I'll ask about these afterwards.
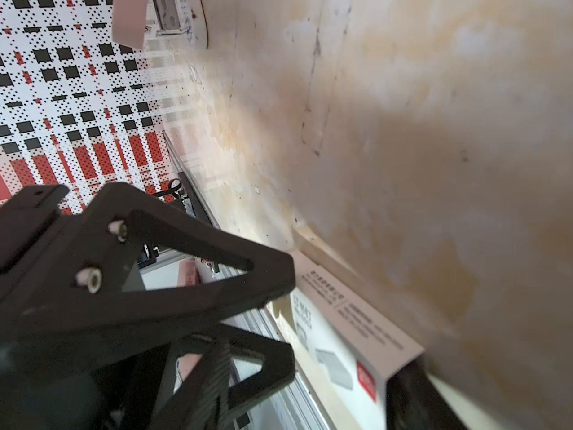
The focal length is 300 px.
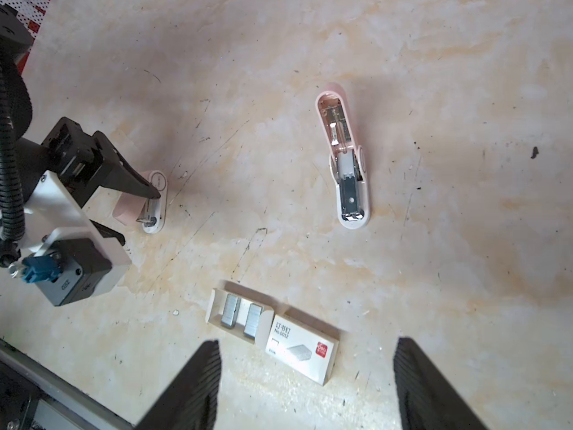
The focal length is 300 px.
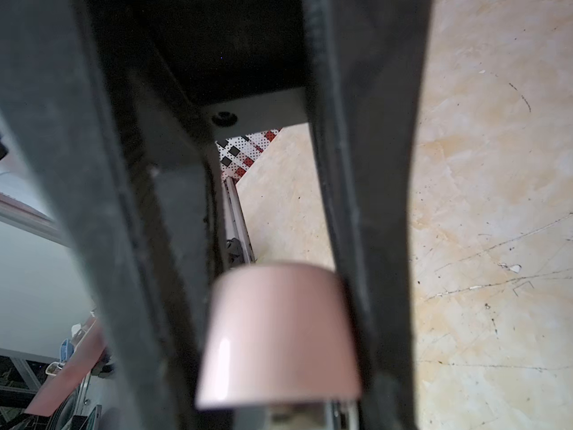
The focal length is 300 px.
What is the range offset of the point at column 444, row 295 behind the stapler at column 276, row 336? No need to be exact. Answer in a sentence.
The extra depth of the point at column 444, row 295 over the stapler at column 276, row 336 is 0.22 metres.

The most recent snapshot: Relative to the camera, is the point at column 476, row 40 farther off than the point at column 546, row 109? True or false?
True.

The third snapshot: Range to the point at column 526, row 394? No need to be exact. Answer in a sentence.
Looking through the camera, the point at column 526, row 394 is about 0.20 metres away.

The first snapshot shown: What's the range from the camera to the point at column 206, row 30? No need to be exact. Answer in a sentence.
Relative to the camera, the point at column 206, row 30 sits at a depth of 0.18 metres.

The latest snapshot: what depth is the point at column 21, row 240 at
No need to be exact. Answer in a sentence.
From where the picture was taken, the point at column 21, row 240 is about 0.70 metres away.

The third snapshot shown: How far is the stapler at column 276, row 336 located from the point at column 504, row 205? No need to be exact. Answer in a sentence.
The distance of the stapler at column 276, row 336 from the point at column 504, row 205 is about 0.29 metres.

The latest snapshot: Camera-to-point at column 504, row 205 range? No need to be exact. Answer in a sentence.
Measured from the camera, the point at column 504, row 205 is 0.26 metres away.

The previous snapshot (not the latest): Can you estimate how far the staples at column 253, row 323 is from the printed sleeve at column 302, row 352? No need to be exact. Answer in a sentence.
The direct distance between the printed sleeve at column 302, row 352 and the staples at column 253, row 323 works out to 0.06 metres.

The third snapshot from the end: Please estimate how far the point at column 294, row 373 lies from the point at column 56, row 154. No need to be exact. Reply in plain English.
Straight-line distance, the point at column 294, row 373 to the point at column 56, row 154: 0.70 metres.

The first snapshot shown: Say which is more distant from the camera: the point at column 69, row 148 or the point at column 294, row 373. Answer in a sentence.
Measured from the camera, the farther of the point at column 69, row 148 and the point at column 294, row 373 is the point at column 69, row 148.

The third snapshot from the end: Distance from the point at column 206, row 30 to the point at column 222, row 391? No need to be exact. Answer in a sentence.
The estimated distance from the point at column 206, row 30 to the point at column 222, row 391 is 0.17 metres.

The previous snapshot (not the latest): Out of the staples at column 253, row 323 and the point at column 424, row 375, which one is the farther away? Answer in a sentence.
Of the staples at column 253, row 323 and the point at column 424, row 375, the more remote from the camera is the staples at column 253, row 323.

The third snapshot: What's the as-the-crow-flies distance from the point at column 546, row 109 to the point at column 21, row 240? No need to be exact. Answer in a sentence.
Going straight from the point at column 546, row 109 to the point at column 21, row 240 covers 0.94 metres.

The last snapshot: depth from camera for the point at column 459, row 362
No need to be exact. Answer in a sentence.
As far as I can tell, the point at column 459, row 362 is 0.24 metres from the camera.

